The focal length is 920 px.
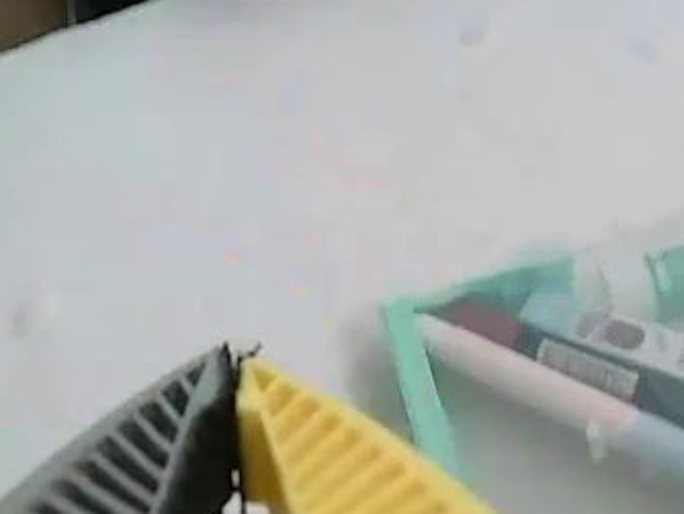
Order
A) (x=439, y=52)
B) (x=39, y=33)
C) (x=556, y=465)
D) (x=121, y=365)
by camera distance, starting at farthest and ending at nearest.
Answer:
(x=39, y=33)
(x=439, y=52)
(x=121, y=365)
(x=556, y=465)

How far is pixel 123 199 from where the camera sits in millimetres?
390

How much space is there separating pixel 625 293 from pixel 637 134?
0.076 meters

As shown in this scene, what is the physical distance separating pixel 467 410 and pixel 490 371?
0.021 meters

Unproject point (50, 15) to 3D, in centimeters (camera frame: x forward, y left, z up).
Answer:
(130.9, 42.5, 35.1)

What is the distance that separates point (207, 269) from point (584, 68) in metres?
0.168

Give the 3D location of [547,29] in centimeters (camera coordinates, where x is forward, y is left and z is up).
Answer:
(39.0, -8.6, 9.6)

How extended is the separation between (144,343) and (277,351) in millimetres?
53

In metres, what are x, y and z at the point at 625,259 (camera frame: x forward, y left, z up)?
(0.302, -0.090, 0.000)

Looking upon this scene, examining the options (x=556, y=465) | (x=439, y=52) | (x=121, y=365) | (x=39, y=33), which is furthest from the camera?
(x=39, y=33)

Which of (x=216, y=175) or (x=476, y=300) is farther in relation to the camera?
(x=216, y=175)

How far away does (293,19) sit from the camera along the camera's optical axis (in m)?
0.445

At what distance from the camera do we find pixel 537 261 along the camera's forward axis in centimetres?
31.4

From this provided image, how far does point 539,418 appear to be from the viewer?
0.276m

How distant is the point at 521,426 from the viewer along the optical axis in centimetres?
27.6

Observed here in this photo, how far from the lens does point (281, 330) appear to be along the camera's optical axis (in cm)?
32.2

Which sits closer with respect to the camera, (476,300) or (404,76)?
(476,300)

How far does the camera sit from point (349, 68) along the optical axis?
408 millimetres

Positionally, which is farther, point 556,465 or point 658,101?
point 658,101

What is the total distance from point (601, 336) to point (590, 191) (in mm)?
79

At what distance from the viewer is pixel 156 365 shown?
1.071 ft

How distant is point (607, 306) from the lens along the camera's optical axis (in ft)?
0.919

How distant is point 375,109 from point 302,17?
0.087 m
